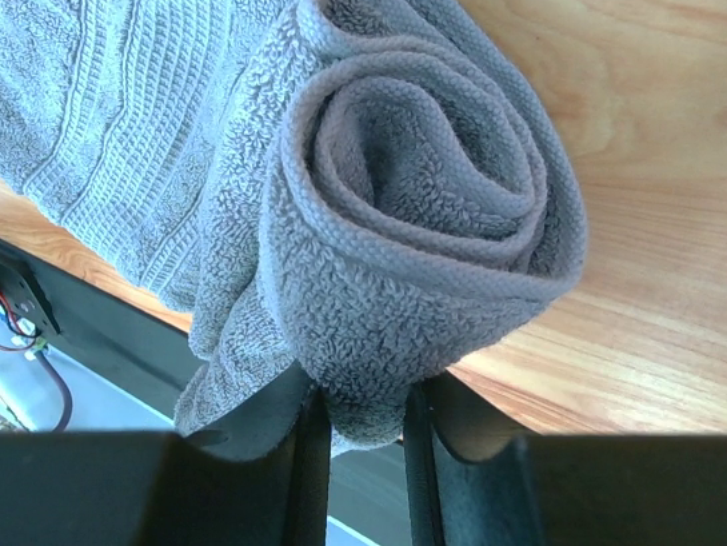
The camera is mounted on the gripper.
What depth would a depth sensor at the camera report for point (500, 271)? (Unit: m) Reply in plain English.
Estimated at 0.095 meters.
Next: point (88, 379) or point (368, 403), which is closer to the camera? Reply in plain English.
Point (368, 403) is in front.
When you look at this photo, can you tell me which of the two, point (499, 171) or point (586, 406), is positioned farther away from the camera that took it? Reply in plain English.
Point (586, 406) is the more distant one.
Need depth of point (518, 231) from the camera. (Unit: m) Reply in plain English.
About 0.098 meters from the camera.
What's the distance from my viewpoint to point (570, 361)? (Unit: m) Reply in plain English.
That's 0.159 meters.
